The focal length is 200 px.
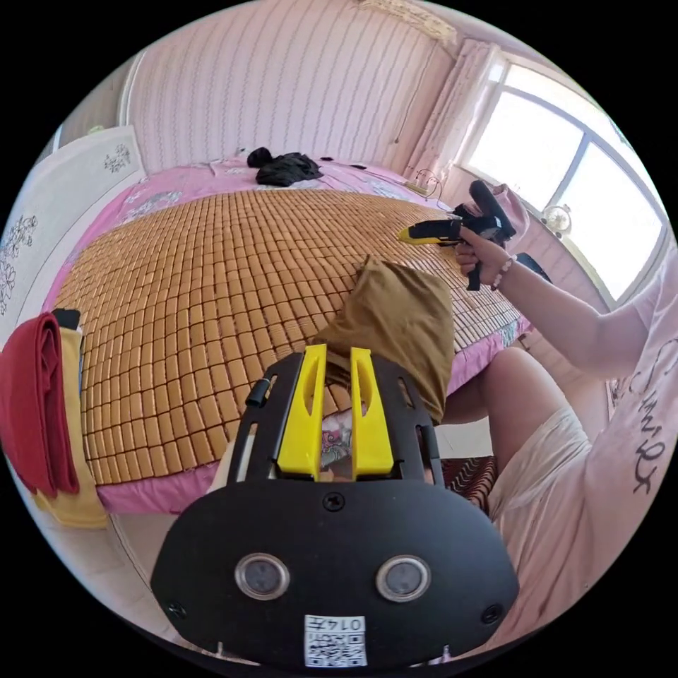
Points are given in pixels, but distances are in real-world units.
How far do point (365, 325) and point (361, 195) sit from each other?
0.75 meters

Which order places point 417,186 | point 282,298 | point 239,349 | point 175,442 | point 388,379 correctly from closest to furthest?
1. point 388,379
2. point 175,442
3. point 239,349
4. point 282,298
5. point 417,186

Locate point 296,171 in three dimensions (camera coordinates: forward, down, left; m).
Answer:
(0.646, -0.742, 0.191)

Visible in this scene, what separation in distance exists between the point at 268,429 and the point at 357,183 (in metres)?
1.15

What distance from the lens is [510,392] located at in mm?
315

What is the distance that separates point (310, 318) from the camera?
28.1 centimetres

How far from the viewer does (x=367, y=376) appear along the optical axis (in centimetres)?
9.7

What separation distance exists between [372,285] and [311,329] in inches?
5.29

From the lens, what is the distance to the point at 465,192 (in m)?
1.25

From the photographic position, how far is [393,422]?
75 mm

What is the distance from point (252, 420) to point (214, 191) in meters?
0.87

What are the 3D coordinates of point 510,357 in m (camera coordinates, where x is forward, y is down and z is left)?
(0.358, 0.028, -0.391)

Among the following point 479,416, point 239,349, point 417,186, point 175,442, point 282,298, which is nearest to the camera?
point 175,442

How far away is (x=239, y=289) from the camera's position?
28.2 cm

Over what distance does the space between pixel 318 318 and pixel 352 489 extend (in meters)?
0.25

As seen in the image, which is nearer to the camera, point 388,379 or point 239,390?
point 388,379

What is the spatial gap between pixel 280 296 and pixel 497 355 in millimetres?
489

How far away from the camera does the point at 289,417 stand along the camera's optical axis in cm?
7.6

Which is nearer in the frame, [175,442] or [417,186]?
[175,442]

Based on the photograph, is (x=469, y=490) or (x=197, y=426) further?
(x=469, y=490)

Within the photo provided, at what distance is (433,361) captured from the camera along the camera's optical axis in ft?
0.87

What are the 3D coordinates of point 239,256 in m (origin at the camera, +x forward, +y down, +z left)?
(0.325, -0.169, 0.191)

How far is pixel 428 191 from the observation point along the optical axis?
3.593ft
